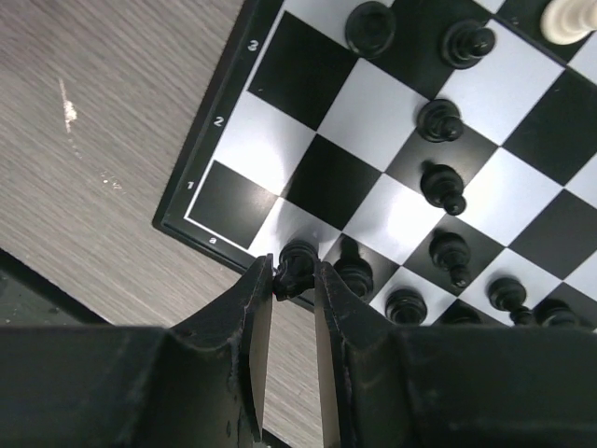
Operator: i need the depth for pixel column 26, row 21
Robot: 15.4 cm.
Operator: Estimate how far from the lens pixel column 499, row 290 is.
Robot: 15.8 cm.
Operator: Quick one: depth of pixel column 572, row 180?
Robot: 14.0 cm.
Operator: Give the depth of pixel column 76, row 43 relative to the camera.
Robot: 15.5 cm.
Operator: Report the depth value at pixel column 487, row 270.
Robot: 16.0 cm.
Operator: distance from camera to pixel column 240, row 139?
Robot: 14.8 cm.
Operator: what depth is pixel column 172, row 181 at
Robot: 16.0 cm.
